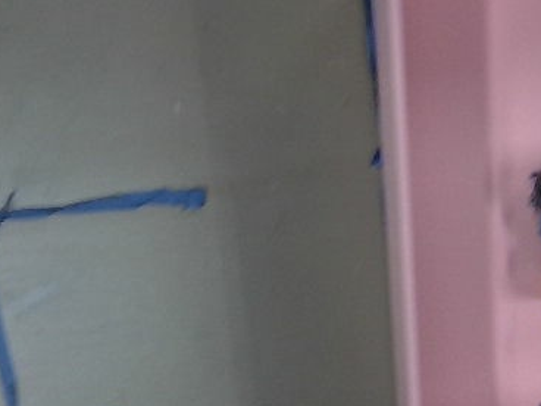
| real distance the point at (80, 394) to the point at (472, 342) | 235 mm |
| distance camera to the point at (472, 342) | 402 mm |
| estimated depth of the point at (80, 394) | 415 mm |
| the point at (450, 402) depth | 412 mm |
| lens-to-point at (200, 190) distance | 382 mm |
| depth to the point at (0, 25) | 358 mm |
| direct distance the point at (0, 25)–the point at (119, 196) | 110 mm |
